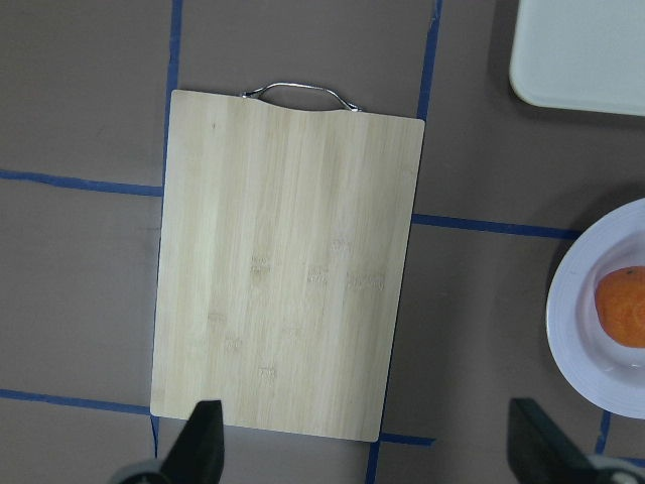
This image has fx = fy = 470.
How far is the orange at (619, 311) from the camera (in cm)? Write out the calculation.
Physical size ≈ 6.9 cm
Edges: (619, 269), (619, 343)
Apparent size = 343 − 269 = 74 px
Depth = focal length × physical size / apparent size = 470 × 6.9 / 74 = 43.8 cm
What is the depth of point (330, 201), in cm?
45.8
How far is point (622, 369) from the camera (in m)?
0.472
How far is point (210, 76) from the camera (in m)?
0.449
